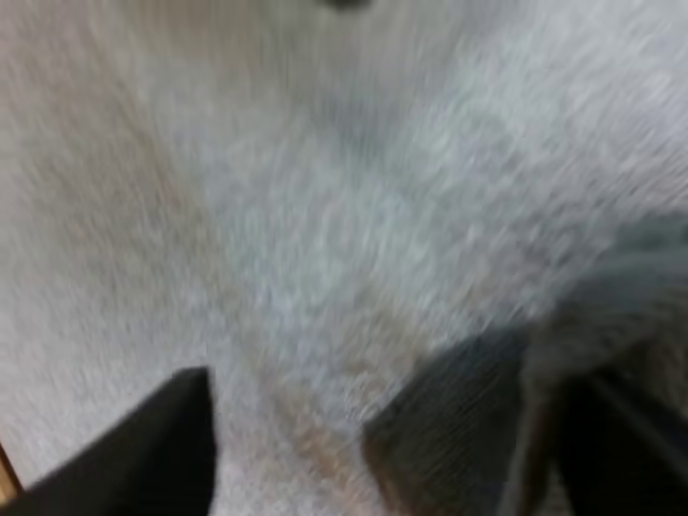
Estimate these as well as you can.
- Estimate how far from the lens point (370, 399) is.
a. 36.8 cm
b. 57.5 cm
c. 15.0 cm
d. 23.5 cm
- d
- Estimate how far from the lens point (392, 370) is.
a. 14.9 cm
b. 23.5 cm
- b
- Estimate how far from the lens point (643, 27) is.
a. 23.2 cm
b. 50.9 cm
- a
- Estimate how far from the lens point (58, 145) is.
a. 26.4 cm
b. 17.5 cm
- a
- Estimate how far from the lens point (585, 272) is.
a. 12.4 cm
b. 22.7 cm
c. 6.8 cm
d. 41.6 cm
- b
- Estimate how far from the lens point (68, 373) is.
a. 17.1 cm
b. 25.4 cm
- b
